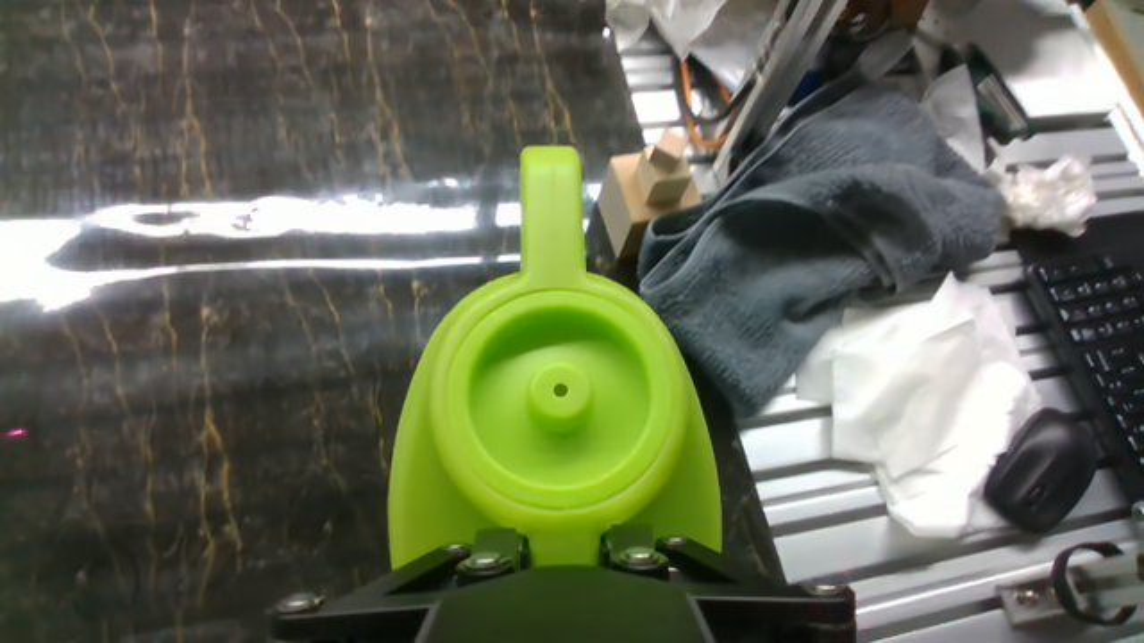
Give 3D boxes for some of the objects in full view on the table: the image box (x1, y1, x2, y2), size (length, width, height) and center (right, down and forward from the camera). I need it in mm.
wooden block: [597, 152, 701, 257], [60, 56, 65], [52, -91, 634] mm

